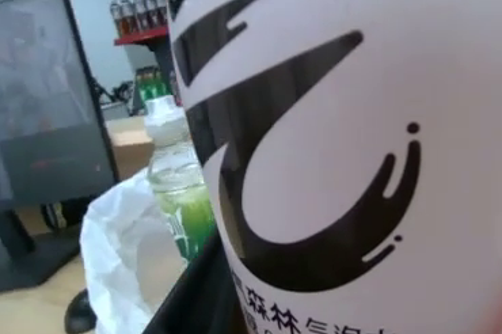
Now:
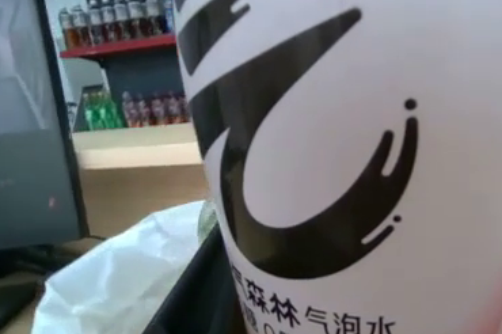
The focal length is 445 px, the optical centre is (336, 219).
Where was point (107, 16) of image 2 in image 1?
[150, 4]
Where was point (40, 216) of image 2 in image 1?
[92, 177]
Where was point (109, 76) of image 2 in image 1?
[157, 58]
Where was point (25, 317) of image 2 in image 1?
hidden
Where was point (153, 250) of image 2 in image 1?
[142, 190]
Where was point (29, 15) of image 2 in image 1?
[72, 52]
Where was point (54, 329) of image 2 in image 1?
[91, 227]
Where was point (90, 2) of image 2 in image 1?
out of view
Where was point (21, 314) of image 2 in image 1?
hidden
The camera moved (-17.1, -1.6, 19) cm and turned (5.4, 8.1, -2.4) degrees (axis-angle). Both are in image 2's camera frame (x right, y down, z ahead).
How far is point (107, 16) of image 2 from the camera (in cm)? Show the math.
Match in image 1: (150, 4)
Lens distortion: small
Without the rotation = (150, 4) rotated by (-5.4, -8.1, 2.4) degrees = (90, 32)
Disparity in x = 90 - 107 = -17 px
Pixels from centre = 90 - 336 = -246 px
Depth = (focal length * move right - pixels from centre * move ahead) / disparity = (445 * (-17.1) - (-246) * 19) / (-17) = (-7609.5 - (-4674)) / (-17) = -2935.5 / (-17) = 172.7 cm
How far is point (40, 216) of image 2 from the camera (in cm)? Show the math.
Match in image 1: (92, 177)
Lens distortion: small
Without the rotation = (92, 177) rotated by (-5.4, -8.1, 2.4) degrees = (6, 205)
Disparity in x = 6 - 40 = -34 px
Pixels from centre = 6 - 336 = -330 px
Depth = (focal length * move right - pixels from centre * move ahead) / disparity = (445 * (-17.1) - (-330) * 19) / (-34) = (-7609.5 - (-6270)) / (-34) = -1339.5 / (-34) = 39.4 cm
